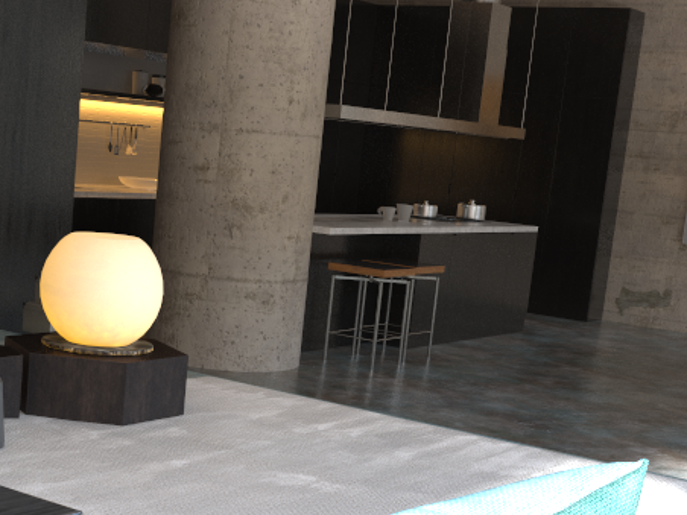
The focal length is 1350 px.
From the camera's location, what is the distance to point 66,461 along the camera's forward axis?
4151mm

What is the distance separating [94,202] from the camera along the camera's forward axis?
11360 millimetres

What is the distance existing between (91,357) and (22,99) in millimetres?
2564

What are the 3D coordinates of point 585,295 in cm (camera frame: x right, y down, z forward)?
(238, 39, 1372)

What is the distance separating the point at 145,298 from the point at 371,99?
10.3m

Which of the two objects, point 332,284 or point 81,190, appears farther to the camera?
point 81,190

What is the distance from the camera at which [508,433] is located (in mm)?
7690

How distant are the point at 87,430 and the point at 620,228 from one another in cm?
1008

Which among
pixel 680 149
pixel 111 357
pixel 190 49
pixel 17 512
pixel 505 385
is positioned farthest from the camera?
pixel 680 149

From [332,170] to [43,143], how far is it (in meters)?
7.59

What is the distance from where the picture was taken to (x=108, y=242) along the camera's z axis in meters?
4.86

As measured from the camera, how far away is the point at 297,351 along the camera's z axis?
9.18 m

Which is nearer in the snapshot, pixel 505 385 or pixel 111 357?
pixel 111 357

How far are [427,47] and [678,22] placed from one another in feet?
8.18

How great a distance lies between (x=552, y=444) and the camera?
7.52 meters

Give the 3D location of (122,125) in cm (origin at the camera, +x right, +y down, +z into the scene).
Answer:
(-214, -128, 1307)

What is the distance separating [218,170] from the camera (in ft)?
28.5

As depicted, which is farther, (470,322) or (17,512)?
(470,322)

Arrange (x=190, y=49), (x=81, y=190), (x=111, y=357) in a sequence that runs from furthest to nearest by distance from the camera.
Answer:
(x=81, y=190), (x=190, y=49), (x=111, y=357)

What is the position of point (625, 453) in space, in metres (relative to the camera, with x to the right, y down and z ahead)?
(1.52, 1.07, 7.49)

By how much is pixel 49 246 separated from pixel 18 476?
11.2 ft

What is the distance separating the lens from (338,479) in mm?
4286

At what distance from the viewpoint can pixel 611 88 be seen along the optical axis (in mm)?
13569
